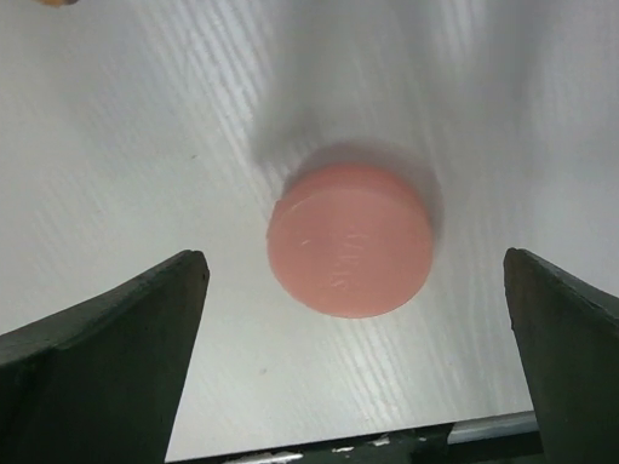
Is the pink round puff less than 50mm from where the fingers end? yep
